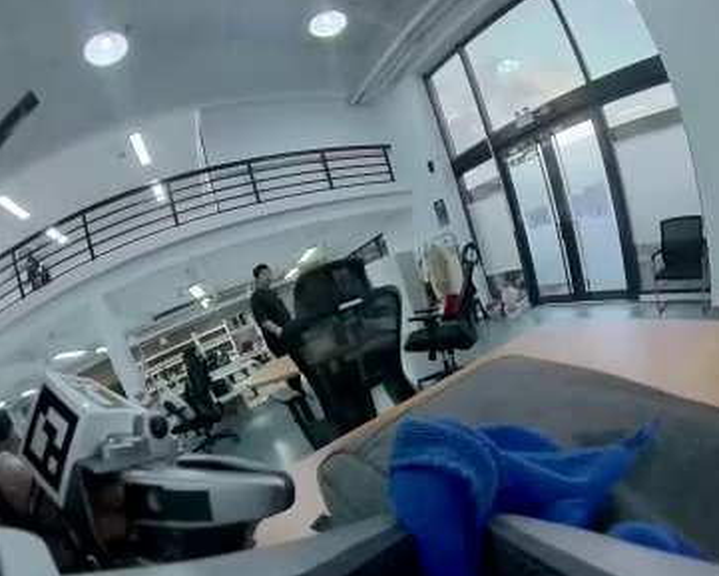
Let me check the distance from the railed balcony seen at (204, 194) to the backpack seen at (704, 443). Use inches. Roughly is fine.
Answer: Measured point to point, the railed balcony seen at (204, 194) and the backpack seen at (704, 443) are 230 in apart.
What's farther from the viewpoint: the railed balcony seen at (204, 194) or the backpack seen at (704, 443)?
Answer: Of the two, the railed balcony seen at (204, 194) and the backpack seen at (704, 443), the farther is the railed balcony.
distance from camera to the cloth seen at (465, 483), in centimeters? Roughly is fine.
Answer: The distance from the camera to the cloth seen at (465, 483) is 7 cm.
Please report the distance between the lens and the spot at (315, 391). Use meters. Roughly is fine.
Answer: Looking through the camera, the spot at (315, 391) is about 1.16 m away.
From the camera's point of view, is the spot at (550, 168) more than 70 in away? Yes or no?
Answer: yes
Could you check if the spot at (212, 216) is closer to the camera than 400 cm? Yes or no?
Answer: no
